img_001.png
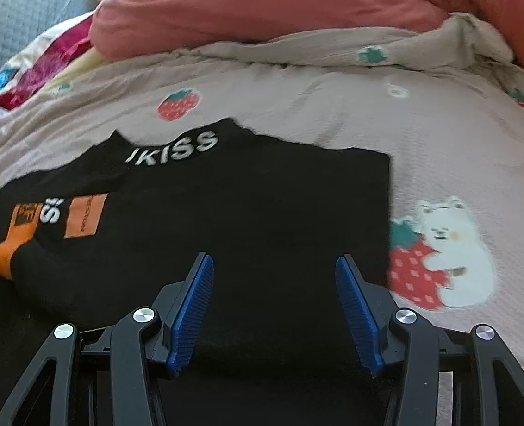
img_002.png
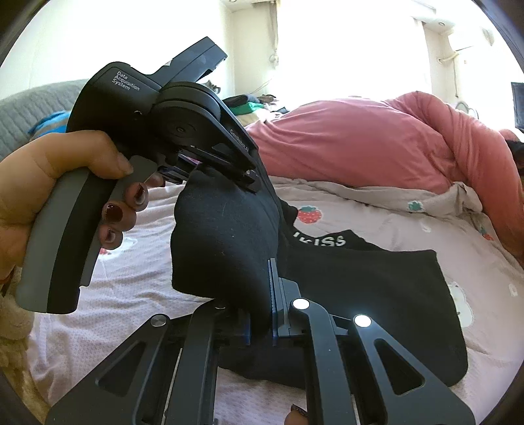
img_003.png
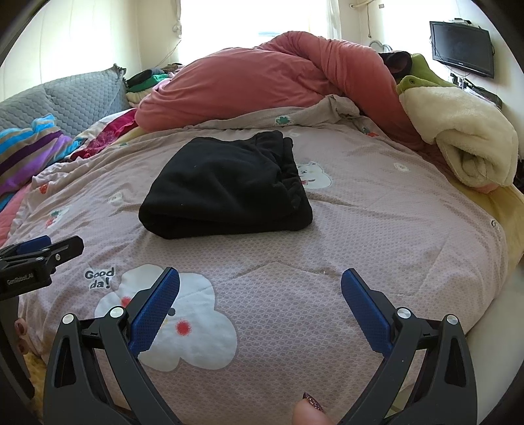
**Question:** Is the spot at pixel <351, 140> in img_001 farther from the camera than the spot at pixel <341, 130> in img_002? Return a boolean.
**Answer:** false

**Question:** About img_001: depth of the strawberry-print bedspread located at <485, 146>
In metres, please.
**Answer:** roughly 0.217 m

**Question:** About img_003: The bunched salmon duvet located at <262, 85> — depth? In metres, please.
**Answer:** roughly 0.499 m

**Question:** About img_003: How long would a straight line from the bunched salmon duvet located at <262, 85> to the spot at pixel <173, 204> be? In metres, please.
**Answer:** roughly 0.480 m

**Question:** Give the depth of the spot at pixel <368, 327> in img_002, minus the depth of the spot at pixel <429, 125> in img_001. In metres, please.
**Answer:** -0.189 m

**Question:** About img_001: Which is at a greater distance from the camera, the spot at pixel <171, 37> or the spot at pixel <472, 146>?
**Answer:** the spot at pixel <171, 37>

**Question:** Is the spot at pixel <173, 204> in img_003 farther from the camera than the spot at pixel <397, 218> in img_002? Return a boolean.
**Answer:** false

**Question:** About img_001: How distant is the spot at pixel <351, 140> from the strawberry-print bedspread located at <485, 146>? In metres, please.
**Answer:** roughly 0.148 m

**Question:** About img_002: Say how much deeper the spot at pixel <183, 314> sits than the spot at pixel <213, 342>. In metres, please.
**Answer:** roughly 0.144 m

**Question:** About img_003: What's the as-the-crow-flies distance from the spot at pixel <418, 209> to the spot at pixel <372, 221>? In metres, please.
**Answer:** roughly 0.096 m

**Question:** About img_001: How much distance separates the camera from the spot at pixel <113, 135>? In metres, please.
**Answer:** roughly 0.278 m

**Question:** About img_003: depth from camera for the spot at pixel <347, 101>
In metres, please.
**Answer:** roughly 0.471 m

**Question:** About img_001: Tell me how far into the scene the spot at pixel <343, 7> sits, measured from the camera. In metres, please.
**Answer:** roughly 0.304 m

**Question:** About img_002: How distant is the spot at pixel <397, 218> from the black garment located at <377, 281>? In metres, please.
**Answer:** roughly 0.230 m

